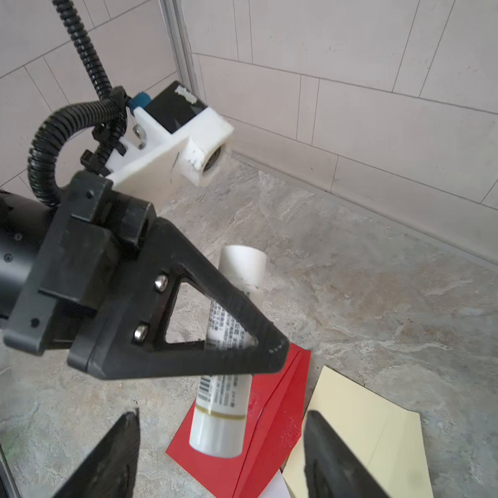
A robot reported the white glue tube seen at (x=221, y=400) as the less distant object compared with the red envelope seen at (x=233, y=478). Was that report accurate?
Yes
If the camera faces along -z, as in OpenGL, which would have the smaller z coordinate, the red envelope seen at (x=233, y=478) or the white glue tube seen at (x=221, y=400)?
The red envelope
